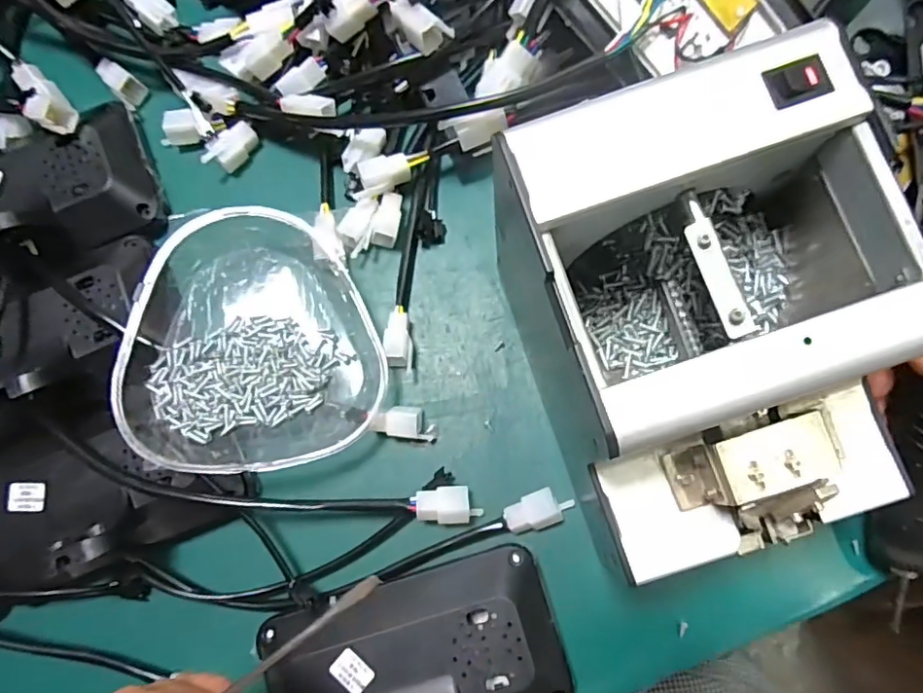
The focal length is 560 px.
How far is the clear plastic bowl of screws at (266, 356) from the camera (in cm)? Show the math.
Edge pixels: (112, 369), (388, 369)
True span ≈ 15.5 cm
Apparent span = 388 − 112 = 276 px
Depth = focal length × true span / apparent span = 560 × 15.5 / 276 = 31.4 cm
